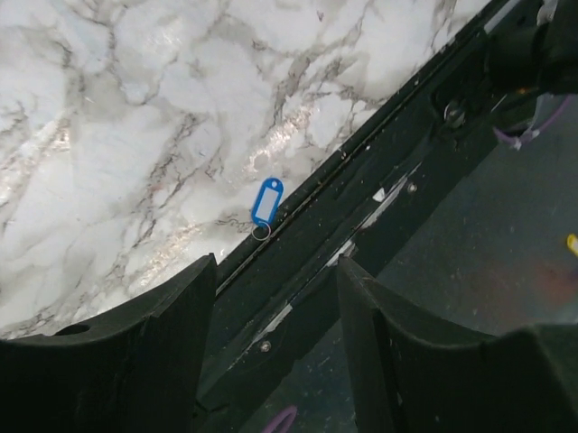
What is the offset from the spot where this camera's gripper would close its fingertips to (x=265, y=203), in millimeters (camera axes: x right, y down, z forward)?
(-19, -36, 197)

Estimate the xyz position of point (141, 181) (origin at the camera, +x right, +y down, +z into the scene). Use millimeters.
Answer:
(-128, -33, 299)

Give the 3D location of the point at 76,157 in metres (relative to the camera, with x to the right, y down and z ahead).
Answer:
(-0.170, -0.050, 0.278)

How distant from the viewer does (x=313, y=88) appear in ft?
1.128

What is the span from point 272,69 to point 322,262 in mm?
201

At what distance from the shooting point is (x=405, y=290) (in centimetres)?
43.5

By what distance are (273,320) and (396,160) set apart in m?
0.223

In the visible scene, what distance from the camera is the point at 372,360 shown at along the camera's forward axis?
0.286 feet

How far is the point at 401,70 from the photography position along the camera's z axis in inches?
14.88

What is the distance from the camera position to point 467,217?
0.453 metres

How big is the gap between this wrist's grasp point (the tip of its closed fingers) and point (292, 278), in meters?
0.228

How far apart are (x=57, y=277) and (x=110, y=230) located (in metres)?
0.056

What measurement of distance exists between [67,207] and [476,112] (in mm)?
441

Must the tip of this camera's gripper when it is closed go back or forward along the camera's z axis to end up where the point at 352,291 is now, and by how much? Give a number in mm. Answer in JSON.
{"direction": "back", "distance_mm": 37}

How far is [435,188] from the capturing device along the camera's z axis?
16.69 inches

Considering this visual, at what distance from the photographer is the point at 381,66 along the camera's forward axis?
14.48 inches

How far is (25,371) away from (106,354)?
0.016m

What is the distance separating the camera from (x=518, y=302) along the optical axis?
1.724 ft

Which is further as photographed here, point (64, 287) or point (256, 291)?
point (256, 291)

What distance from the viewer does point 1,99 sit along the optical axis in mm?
253

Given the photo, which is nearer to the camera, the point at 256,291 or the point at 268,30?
the point at 268,30

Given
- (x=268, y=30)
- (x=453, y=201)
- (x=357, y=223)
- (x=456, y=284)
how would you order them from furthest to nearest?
1. (x=456, y=284)
2. (x=453, y=201)
3. (x=357, y=223)
4. (x=268, y=30)

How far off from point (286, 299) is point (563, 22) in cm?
36.7

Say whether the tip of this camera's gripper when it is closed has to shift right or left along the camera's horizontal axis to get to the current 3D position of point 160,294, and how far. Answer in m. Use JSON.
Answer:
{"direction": "left", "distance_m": 0.031}

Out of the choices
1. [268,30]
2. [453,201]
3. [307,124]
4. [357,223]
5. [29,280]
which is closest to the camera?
[29,280]

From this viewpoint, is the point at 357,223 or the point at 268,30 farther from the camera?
the point at 357,223

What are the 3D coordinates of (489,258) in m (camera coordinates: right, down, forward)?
(0.274, 0.052, 0.484)
